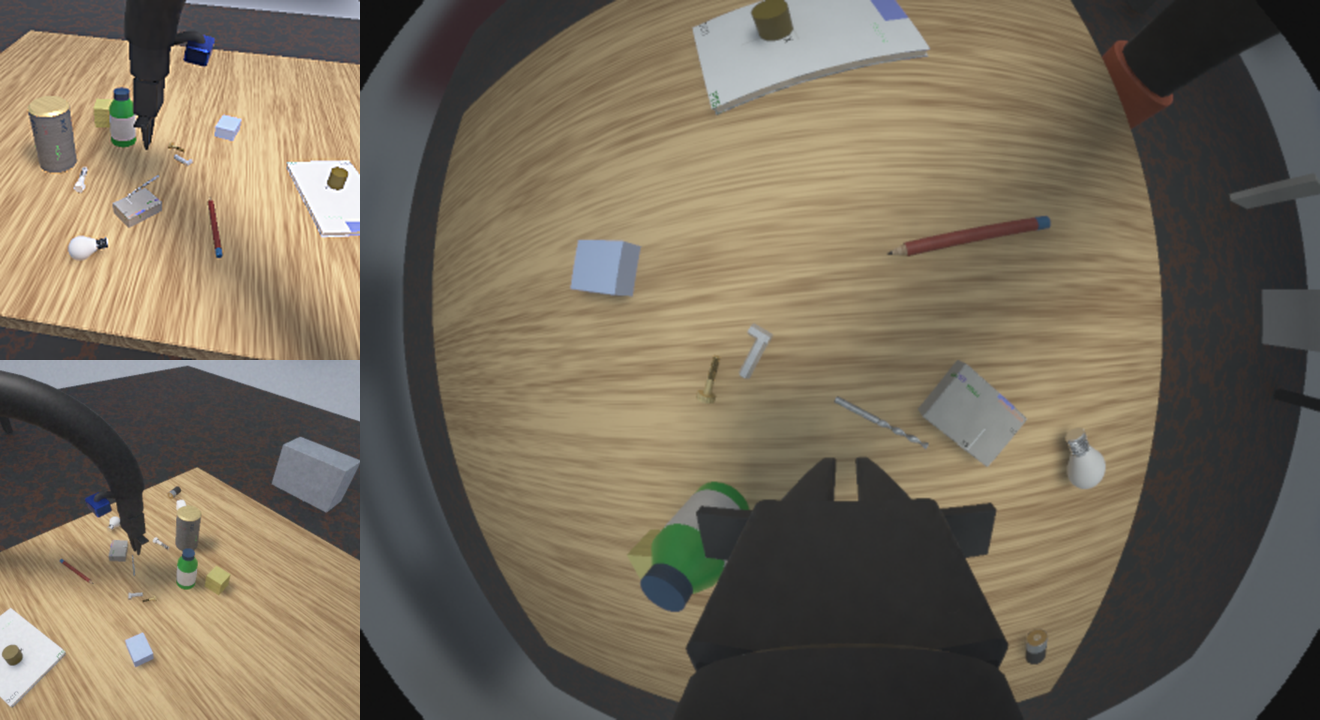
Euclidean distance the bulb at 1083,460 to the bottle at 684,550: 28.5 centimeters
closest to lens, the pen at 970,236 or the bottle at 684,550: the bottle
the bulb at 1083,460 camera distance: 20.8 centimeters
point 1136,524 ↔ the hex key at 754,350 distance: 211.7 centimeters
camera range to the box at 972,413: 21.2 centimeters
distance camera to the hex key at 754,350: 22.7 centimeters
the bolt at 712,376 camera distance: 23.0 centimeters
